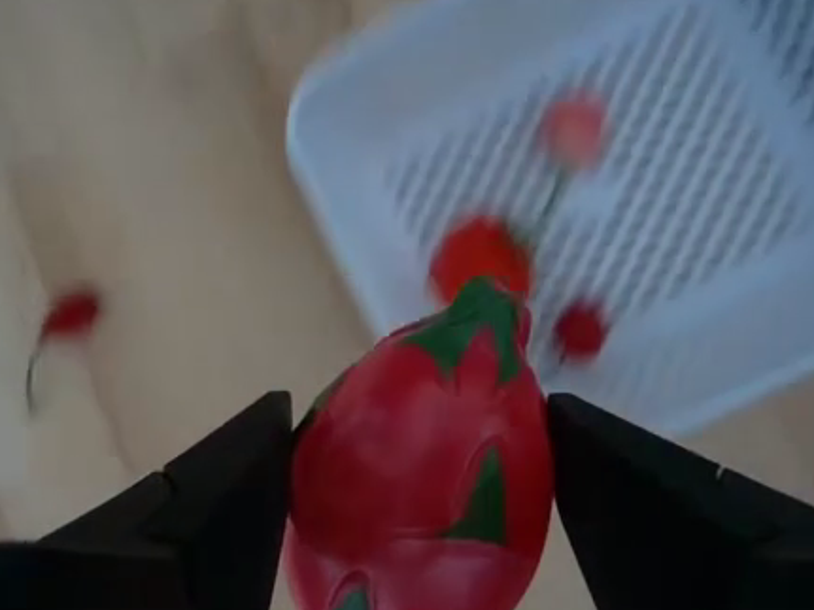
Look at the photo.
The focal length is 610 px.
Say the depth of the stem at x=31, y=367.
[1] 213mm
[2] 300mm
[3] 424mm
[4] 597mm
2
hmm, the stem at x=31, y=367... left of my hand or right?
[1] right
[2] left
2
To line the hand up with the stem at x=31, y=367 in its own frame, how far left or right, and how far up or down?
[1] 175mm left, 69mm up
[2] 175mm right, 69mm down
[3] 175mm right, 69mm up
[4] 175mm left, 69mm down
4
